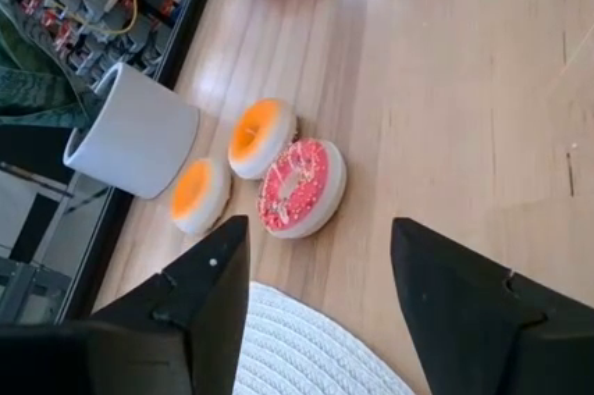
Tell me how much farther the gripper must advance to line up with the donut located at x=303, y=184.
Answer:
3.4 in.
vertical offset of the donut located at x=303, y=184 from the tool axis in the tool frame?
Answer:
Down: 0.8 in.
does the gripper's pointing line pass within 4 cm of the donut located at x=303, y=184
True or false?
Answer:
True.
